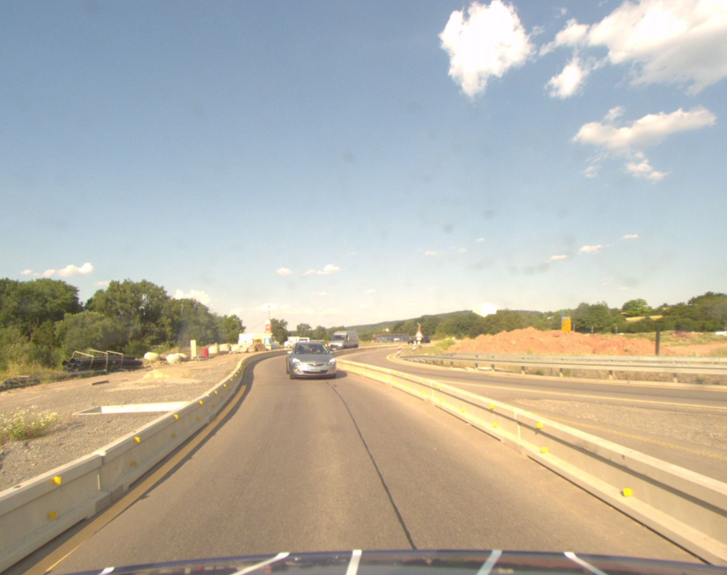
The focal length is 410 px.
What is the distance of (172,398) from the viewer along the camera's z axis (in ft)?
38.6

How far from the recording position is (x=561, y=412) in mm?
8457

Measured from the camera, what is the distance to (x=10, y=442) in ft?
20.8

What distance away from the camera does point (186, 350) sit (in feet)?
136

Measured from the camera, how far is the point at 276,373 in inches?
757

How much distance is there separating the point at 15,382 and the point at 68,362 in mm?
6651

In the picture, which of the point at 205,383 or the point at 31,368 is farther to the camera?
the point at 31,368

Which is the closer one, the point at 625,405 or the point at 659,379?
the point at 625,405

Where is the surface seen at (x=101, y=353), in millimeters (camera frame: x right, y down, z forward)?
(-17048, 4276, 26222)

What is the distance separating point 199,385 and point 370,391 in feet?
22.7

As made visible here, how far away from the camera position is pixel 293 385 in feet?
47.0

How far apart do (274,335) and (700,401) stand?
69.3 m

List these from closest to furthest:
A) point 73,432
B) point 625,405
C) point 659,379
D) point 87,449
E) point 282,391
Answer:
1. point 87,449
2. point 73,432
3. point 625,405
4. point 282,391
5. point 659,379

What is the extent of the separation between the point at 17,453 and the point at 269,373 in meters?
12.9

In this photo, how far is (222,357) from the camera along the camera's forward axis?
41.7 metres

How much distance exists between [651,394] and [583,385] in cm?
256

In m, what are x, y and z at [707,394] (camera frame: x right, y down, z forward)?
(9.95, 3.10, 11.86)

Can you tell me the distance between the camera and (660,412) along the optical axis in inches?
335

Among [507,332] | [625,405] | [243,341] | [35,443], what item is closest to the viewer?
[35,443]

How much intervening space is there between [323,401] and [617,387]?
33.9 feet

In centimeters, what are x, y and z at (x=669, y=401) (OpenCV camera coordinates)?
(779, 291, 1041)

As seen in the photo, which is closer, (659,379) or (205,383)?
(205,383)

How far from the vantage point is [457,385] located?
558 inches
